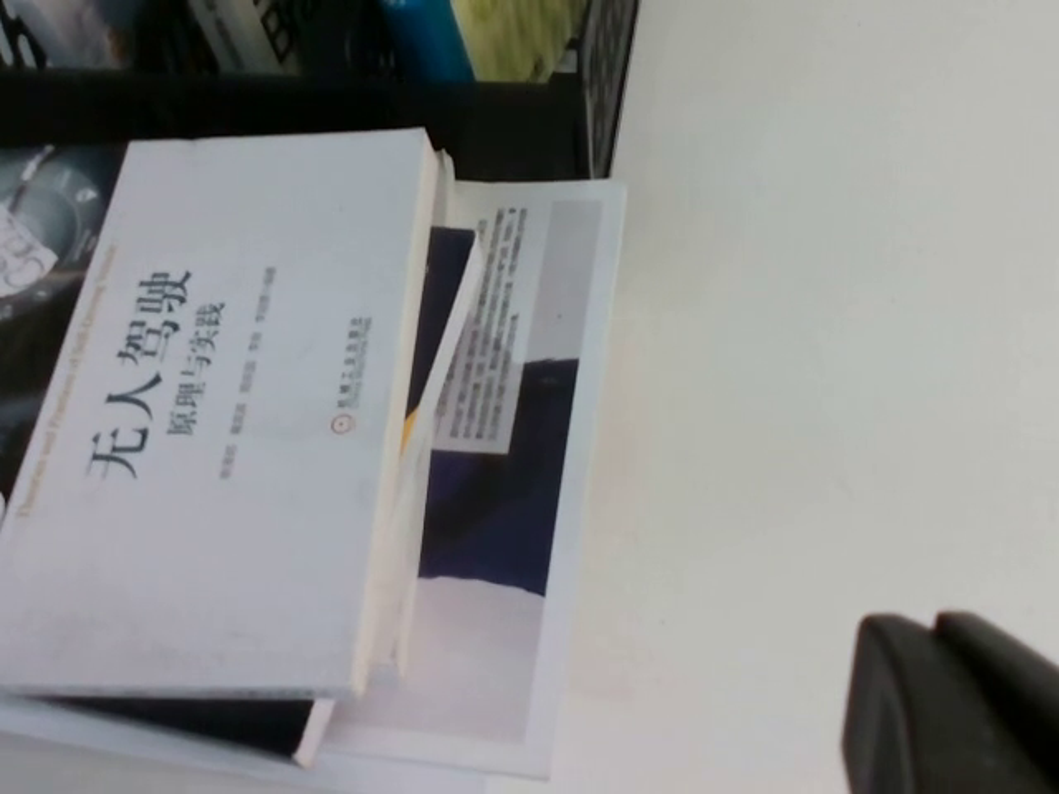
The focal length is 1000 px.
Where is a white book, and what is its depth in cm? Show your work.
Position in the image: (201, 505)
Opposite edges: (48, 390), (401, 435)
Apparent size = sqrt((401 - 48)^2 + (435 - 390)^2) = 356 px
Actual size: about 10.9 cm
Distance from the camera = focal length * actual size / apparent size = 1000 * 10.9 / 356 = 30.6 cm
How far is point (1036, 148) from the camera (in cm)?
43.0
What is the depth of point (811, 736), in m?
0.32
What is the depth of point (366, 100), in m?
0.36
